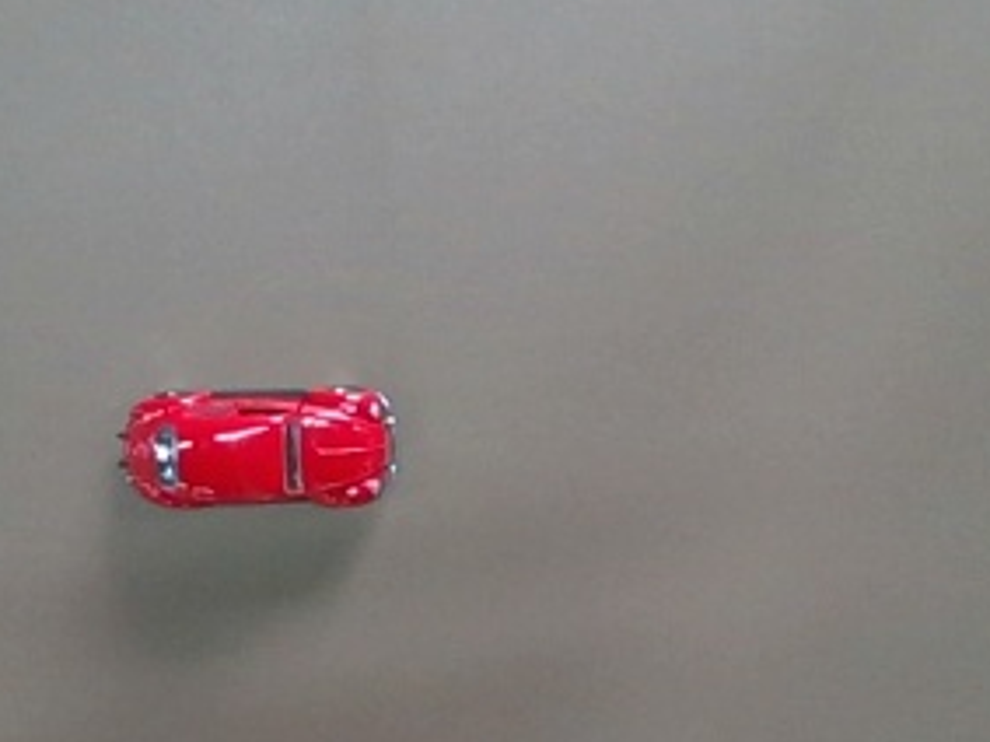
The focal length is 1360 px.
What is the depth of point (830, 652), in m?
0.581
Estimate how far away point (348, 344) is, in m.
0.555
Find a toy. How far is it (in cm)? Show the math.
Pixel: (260, 453)
Endpoints: (123, 452), (393, 446)
Apparent size = sqrt((393 - 123)^2 + (452 - 446)^2) = 270 px
Physical size: about 10.7 cm
Distance = focal length * physical size / apparent size = 1360 * 10.7 / 270 = 53.9 cm
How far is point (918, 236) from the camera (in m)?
0.547
